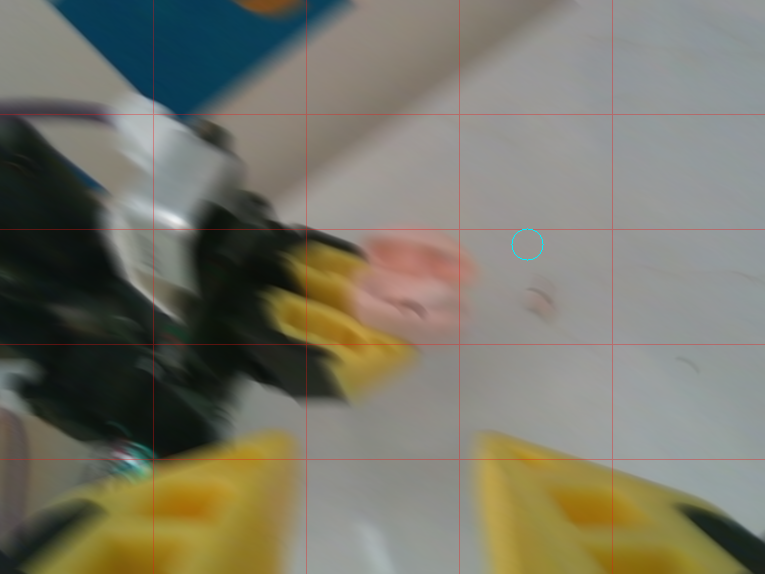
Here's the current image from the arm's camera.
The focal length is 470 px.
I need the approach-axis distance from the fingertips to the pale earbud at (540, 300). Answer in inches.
9.3 inches.
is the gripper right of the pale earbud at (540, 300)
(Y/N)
N.
